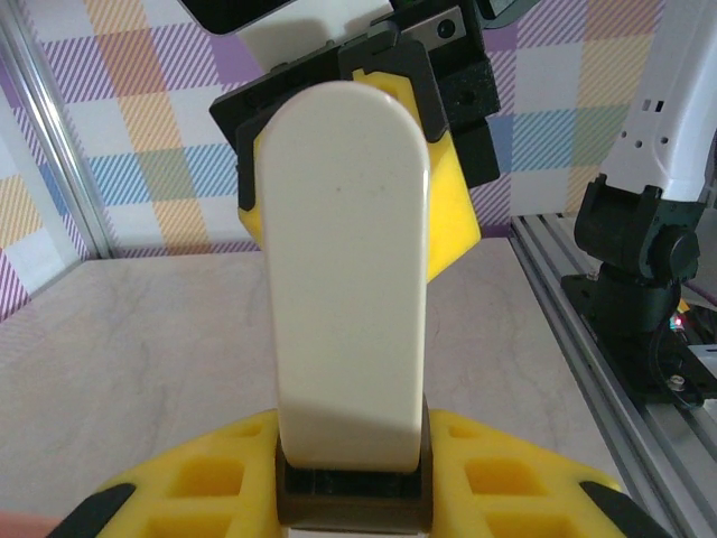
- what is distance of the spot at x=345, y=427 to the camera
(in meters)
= 0.072
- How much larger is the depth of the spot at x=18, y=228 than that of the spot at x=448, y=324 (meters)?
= 0.177
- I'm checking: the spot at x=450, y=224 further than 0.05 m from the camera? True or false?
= true
